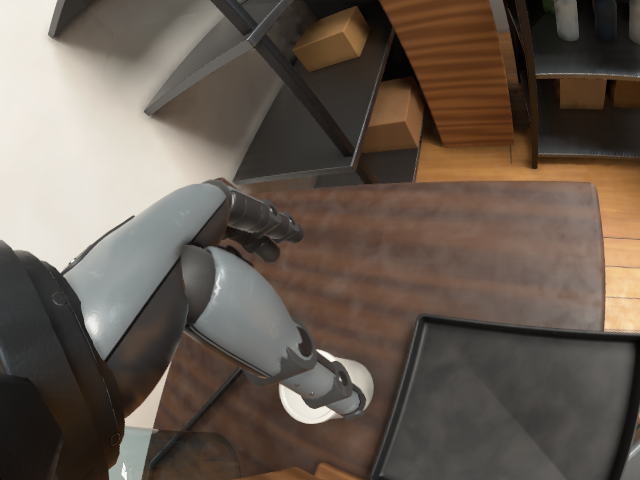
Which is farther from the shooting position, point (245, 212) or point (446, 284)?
point (446, 284)

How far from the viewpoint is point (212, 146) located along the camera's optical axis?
3.350ft

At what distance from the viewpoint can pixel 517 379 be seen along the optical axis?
0.291 m

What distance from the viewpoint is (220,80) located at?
101.3 cm

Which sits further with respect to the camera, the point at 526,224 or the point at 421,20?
the point at 421,20

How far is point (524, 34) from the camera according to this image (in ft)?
1.996

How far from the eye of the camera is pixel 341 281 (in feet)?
1.648

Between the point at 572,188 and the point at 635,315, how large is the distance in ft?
2.882

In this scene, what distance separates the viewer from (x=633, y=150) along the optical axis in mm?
756

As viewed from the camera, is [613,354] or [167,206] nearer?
[167,206]

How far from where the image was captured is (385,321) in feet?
1.410

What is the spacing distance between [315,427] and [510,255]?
1.255 ft

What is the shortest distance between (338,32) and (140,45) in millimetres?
712

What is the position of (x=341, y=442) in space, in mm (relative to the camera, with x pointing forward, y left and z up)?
(374, -31, -294)

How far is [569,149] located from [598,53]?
17.79 inches

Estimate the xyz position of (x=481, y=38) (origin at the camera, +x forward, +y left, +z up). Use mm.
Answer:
(800, -568, 709)

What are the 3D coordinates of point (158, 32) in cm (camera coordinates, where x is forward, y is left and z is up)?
(77.1, 55.5, 71.3)

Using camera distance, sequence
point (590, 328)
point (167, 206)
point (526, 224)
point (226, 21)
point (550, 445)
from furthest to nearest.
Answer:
point (226, 21) → point (526, 224) → point (590, 328) → point (550, 445) → point (167, 206)

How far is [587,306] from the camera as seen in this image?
276mm

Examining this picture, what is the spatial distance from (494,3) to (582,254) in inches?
82.41

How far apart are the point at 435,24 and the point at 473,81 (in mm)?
291

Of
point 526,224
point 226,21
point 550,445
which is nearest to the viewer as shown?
point 550,445

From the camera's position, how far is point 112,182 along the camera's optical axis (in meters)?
0.737
